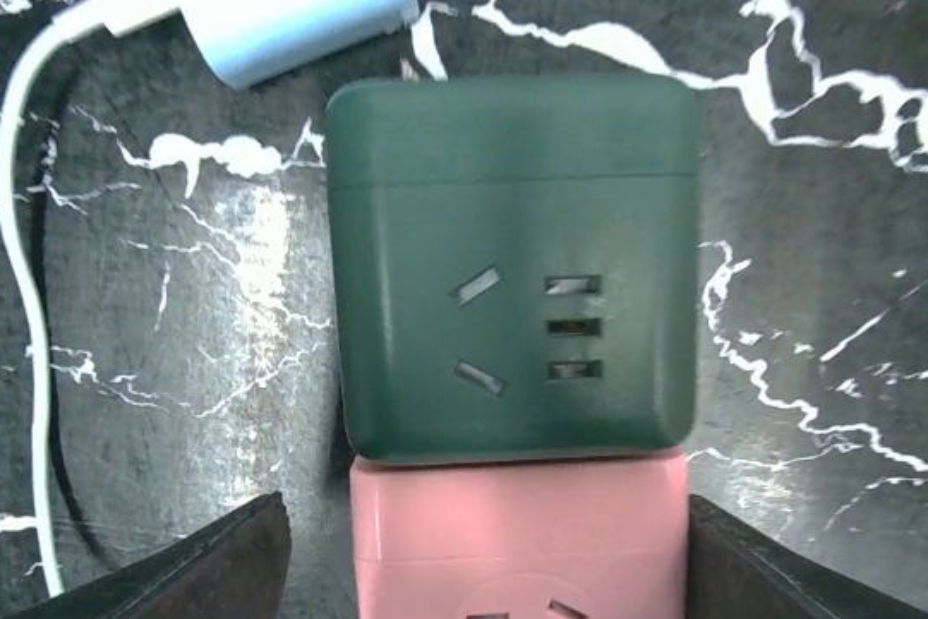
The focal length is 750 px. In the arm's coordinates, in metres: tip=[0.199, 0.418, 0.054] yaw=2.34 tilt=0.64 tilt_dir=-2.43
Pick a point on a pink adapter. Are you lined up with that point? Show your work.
Pink adapter: at (518, 558)
Spot straight below the gripper: (477, 507)
Error right in the picture ≈ 0.006 m
Error up in the picture ≈ 0.001 m
Picture right, in the arm's axes = (cos(yaw), sin(yaw)) = (cos(2.34), sin(2.34)) = (-0.696, 0.718)
Picture up, in the arm's axes = (-sin(yaw), cos(yaw)) = (-0.718, -0.696)
Move = error right * picture right + error up * picture up = 0.006 * (-0.696, 0.718) + 0.001 * (-0.718, -0.696) = (-0.005, 0.004) m
Target = tip + move = (0.199, 0.418) + (-0.005, 0.004) = (0.194, 0.422) m
Distance to move = sqrt((-0.005)^2 + 0.004^2) = 0.006 m
Lined up (within 0.02 m)? 0.006 < 0.02, so yes
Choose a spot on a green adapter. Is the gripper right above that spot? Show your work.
Green adapter: at (513, 182)
Spot straight below the gripper: (477, 507)
Error right in the picture ≈ 0.005 m
Error up in the picture ≈ 0.060 m
Picture right, in the arm's axes = (cos(yaw), sin(yaw)) = (cos(2.34), sin(2.34)) = (-0.696, 0.718)
Picture up, in the arm's axes = (-sin(yaw), cos(yaw)) = (-0.718, -0.696)
Move = error right * picture right + error up * picture up = 0.005 * (-0.696, 0.718) + 0.060 * (-0.718, -0.696) = (-0.047, -0.038) m
Target = tip + move = (0.199, 0.418) + (-0.047, -0.038) = (0.152, 0.380) m
Distance to move = sqrt((-0.047)^2 + (-0.038)^2) = 0.060 m
Lined up (within 0.02 m)? 0.060 >= 0.02, so no
